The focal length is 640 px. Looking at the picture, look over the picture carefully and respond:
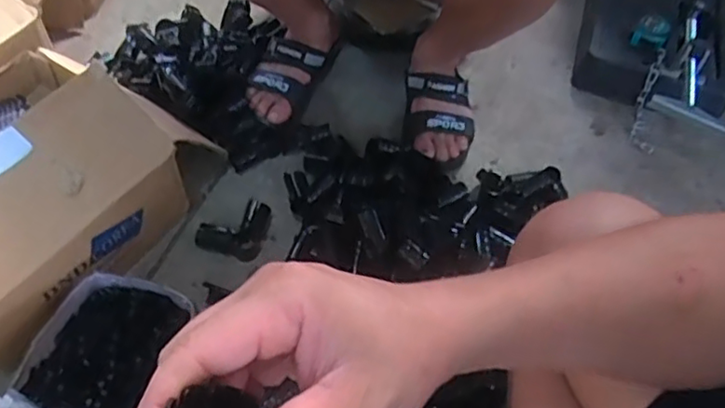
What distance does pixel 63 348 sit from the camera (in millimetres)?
726

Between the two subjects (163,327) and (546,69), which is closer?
(163,327)

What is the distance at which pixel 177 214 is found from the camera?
872 millimetres

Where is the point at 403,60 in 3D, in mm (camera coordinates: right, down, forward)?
(74, -255, 1141)

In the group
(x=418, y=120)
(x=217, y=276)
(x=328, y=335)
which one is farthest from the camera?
(x=418, y=120)

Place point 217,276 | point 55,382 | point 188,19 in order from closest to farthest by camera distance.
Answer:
point 55,382 < point 217,276 < point 188,19

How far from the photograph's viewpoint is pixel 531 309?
12.40 inches

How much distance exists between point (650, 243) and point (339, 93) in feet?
2.402

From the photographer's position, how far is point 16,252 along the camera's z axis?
702 millimetres

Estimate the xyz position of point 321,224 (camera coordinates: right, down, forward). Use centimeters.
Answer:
(-5.7, 2.9, 89.8)

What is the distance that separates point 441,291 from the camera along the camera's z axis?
311 millimetres

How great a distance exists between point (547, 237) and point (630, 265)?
13.6 cm

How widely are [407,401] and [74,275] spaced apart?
0.591 m

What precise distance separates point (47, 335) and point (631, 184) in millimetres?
851

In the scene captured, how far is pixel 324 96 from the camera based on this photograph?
3.359 feet

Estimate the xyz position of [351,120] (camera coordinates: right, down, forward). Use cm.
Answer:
(-1.7, -13.0, 100.6)

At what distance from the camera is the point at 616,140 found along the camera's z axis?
1050 millimetres

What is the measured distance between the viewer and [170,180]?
0.851m

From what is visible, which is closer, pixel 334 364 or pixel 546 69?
pixel 334 364

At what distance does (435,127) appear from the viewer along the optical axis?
96.4 centimetres

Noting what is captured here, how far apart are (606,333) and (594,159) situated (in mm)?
749

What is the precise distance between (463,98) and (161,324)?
556 mm

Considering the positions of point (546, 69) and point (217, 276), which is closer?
point (217, 276)
